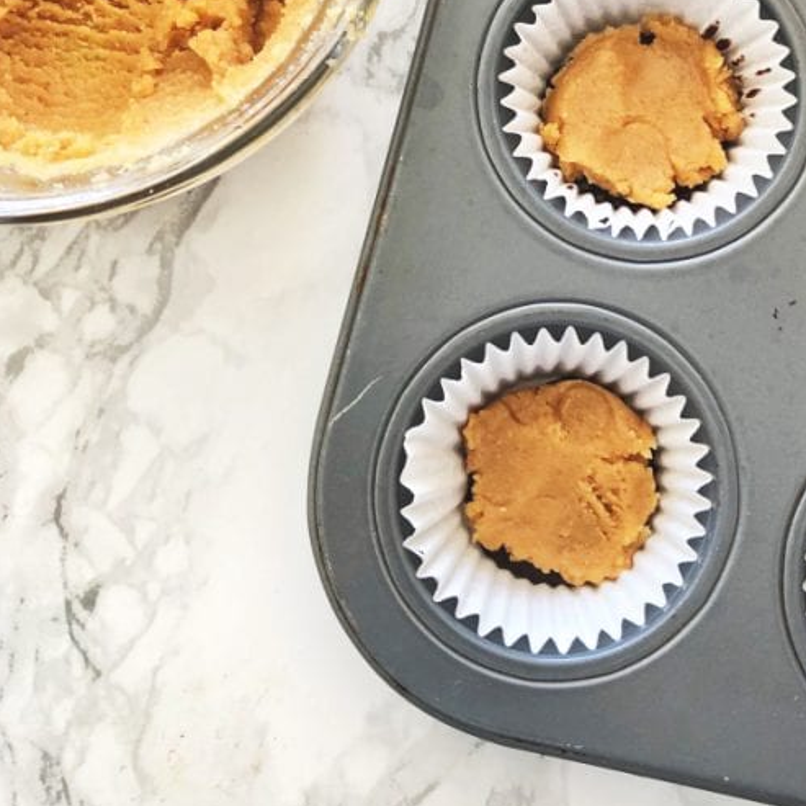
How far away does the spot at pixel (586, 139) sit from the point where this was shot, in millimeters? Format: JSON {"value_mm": 396}
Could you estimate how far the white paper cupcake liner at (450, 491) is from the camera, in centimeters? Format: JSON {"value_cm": 39.1}
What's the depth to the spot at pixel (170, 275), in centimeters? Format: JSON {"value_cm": 41.3}
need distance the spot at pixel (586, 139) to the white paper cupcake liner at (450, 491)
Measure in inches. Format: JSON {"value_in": 3.0}
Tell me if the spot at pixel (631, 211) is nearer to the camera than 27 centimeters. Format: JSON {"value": false}
